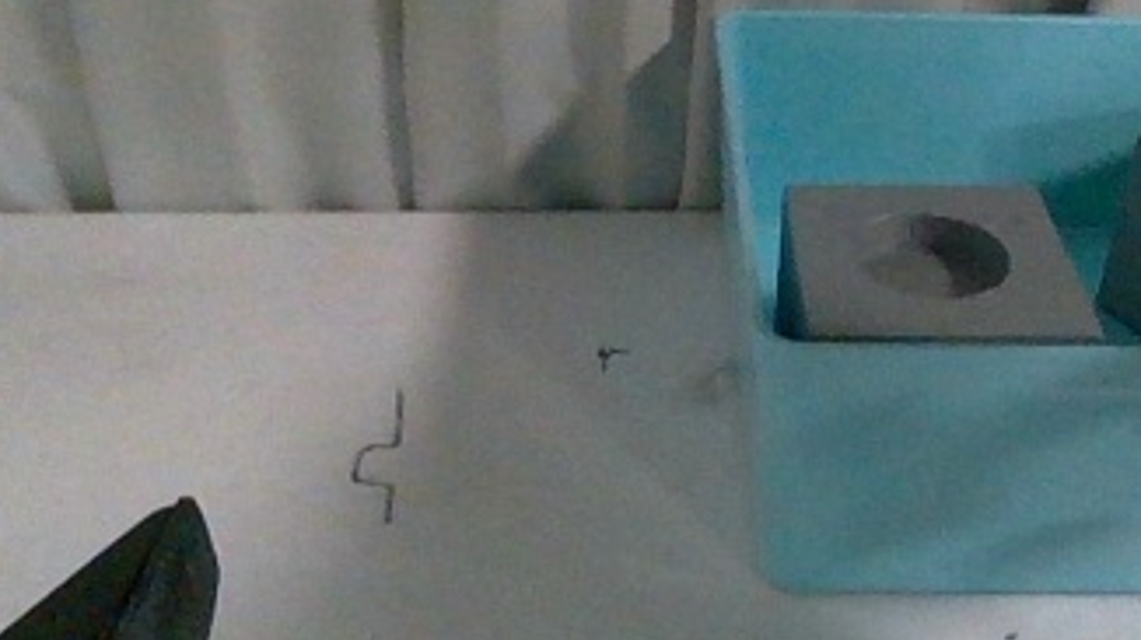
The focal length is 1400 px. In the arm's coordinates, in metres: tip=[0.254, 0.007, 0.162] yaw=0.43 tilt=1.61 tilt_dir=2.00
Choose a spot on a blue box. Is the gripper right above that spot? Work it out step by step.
Blue box: at (1083, 456)
Spot straight below the gripper: below the picture
Error right in the picture: about 0.131 m
Error up in the picture: about 0.245 m
Picture right, in the arm's axes = (cos(yaw), sin(yaw)) = (cos(0.43), sin(0.43)) = (0.909, 0.417)
Picture up, in the arm's axes = (-sin(yaw), cos(yaw)) = (-0.417, 0.909)
Move = error right * picture right + error up * picture up = 0.131 * (0.909, 0.417) + 0.245 * (-0.417, 0.909) = (0.017, 0.277) m
Target = tip + move = (0.254, 0.007) + (0.017, 0.277) = (0.271, 0.284) m
Distance to move = sqrt(0.017^2 + 0.277^2) = 0.278 m
Lined up (within 0.02 m)? 0.278 >= 0.02, so no
